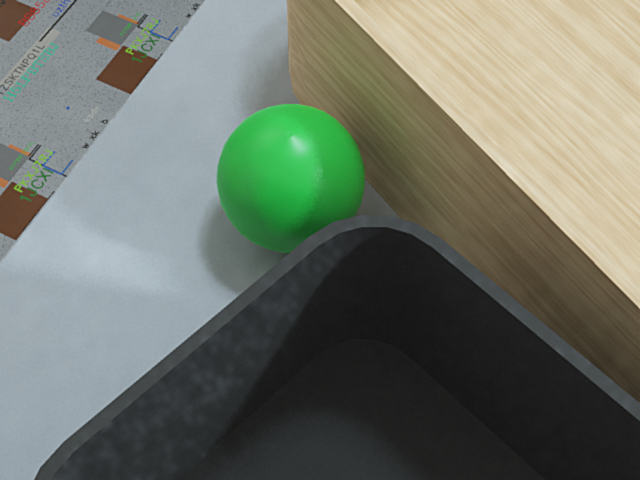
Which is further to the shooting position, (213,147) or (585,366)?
(213,147)

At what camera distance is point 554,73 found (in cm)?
43.1

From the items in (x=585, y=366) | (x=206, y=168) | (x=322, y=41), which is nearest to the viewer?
(x=585, y=366)

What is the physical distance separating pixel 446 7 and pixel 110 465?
270 mm

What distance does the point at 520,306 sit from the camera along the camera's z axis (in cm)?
28.1

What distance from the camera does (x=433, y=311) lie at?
1.048 ft

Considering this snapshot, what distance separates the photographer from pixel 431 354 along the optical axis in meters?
0.344

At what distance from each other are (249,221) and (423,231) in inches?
3.24

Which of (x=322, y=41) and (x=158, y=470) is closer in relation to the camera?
(x=158, y=470)

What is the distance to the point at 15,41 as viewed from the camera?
5.172 feet

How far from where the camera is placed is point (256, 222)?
13.84 inches

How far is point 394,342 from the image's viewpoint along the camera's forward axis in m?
0.360

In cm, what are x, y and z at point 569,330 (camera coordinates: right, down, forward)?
(8.4, 3.0, 32.5)

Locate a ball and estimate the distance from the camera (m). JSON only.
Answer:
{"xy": [289, 175], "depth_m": 0.342}

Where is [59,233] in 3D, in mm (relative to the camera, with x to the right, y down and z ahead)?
(-105, -3, 391)

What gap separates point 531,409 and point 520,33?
20.0 cm

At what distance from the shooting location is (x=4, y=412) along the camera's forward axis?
352mm

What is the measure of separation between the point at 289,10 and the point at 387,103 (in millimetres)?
69
